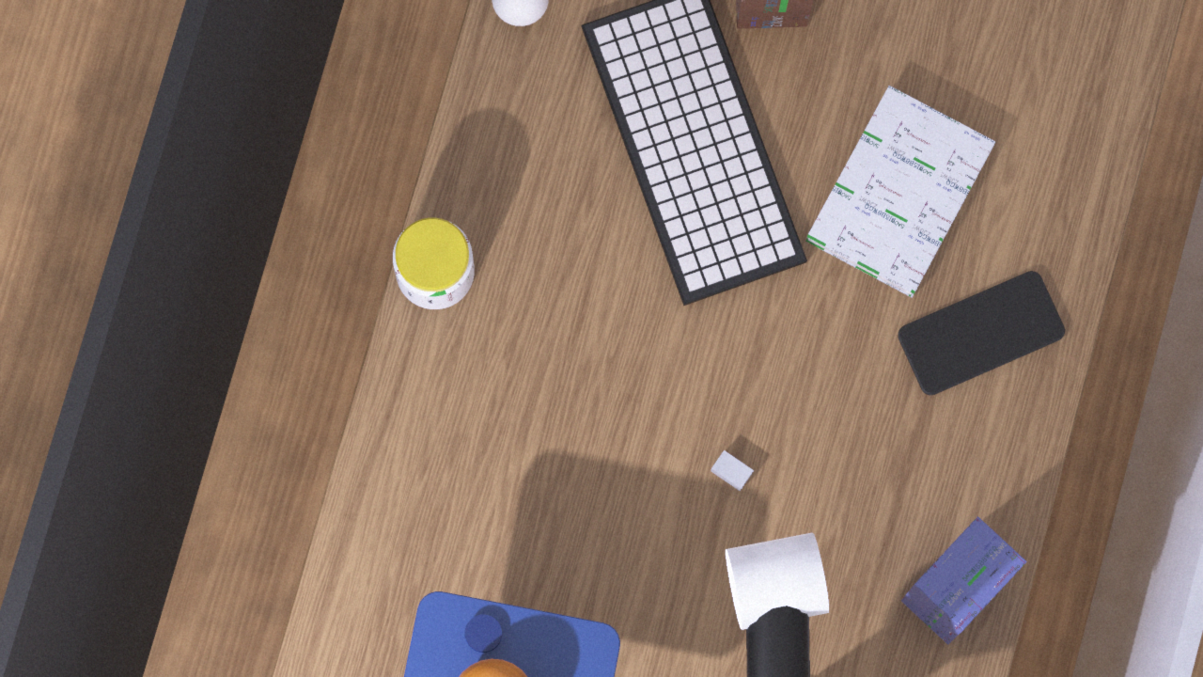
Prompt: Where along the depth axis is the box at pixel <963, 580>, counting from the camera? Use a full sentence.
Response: The depth at the box at pixel <963, 580> is 3.80 m.

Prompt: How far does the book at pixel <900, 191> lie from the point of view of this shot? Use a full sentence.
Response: Along the camera's viewing axis, the book at pixel <900, 191> is 4.00 m out.

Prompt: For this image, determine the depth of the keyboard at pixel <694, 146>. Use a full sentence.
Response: Judging by eye, the keyboard at pixel <694, 146> is 4.01 m from the camera.

